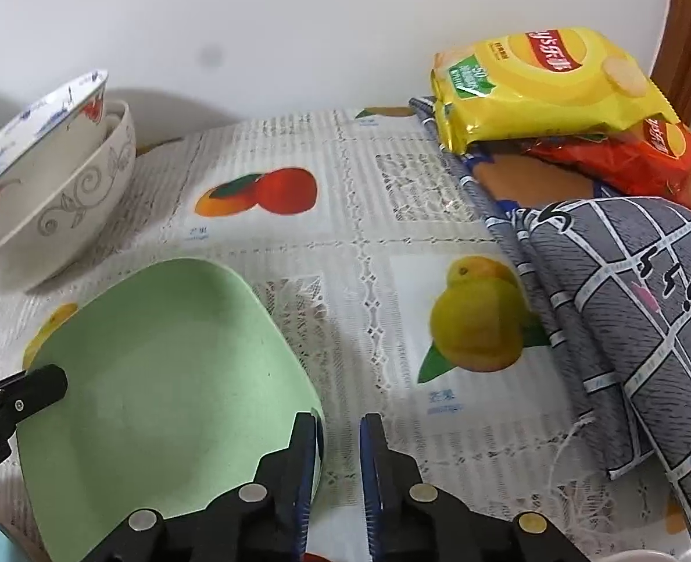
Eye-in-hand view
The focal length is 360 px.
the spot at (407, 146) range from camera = 26.8 cm
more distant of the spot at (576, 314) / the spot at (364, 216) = The spot at (364, 216)
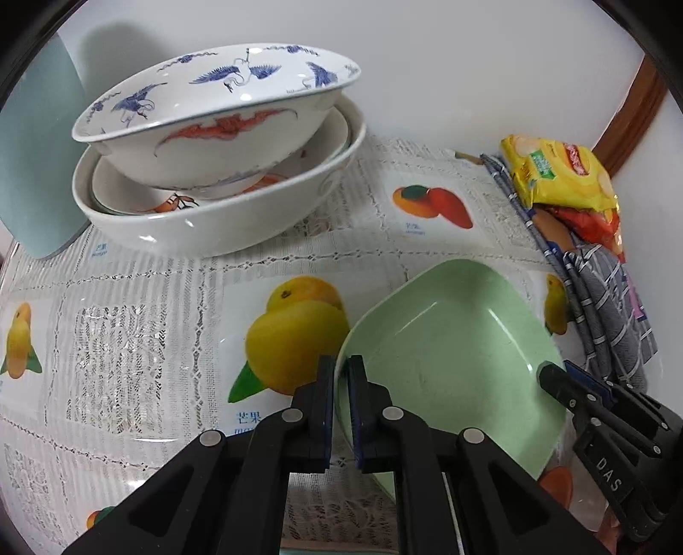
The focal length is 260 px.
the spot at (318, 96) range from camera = 8.6 cm
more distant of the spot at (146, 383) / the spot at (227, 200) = The spot at (146, 383)
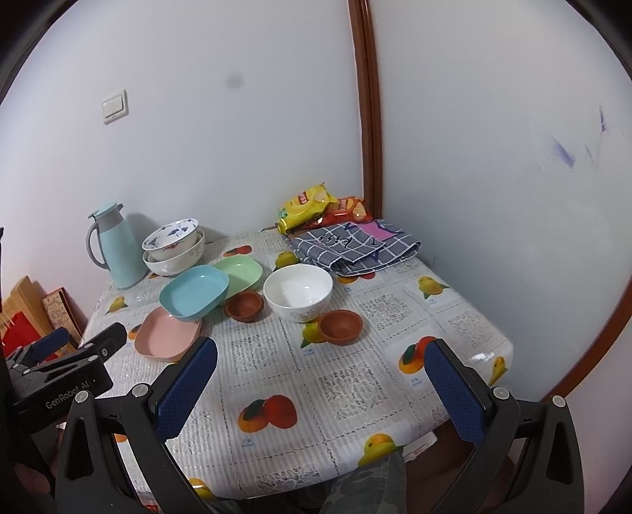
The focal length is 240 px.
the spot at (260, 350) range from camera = 37.9 cm
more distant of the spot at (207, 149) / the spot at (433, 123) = The spot at (207, 149)
